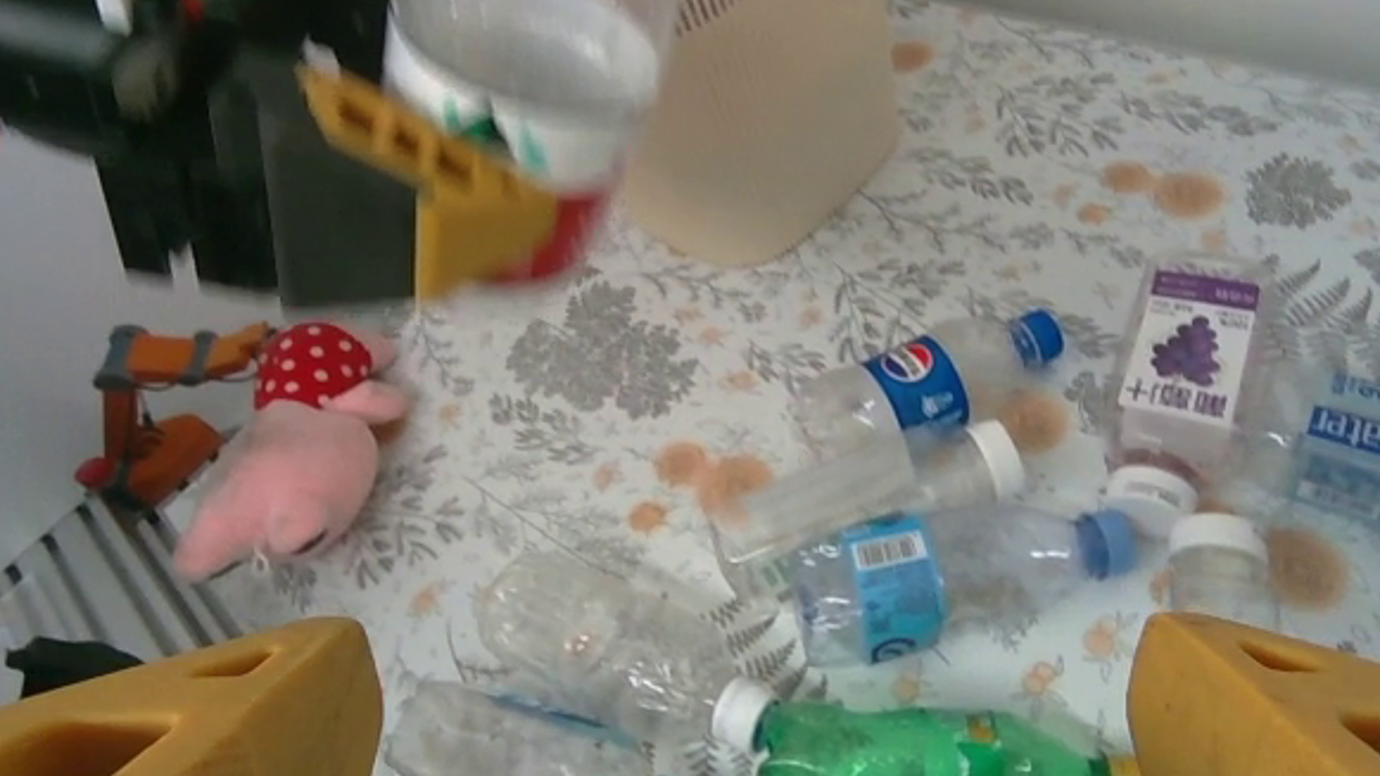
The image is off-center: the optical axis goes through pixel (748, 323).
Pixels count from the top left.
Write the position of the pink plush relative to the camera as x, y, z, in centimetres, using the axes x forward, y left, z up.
(55.9, 27.9, -10.0)
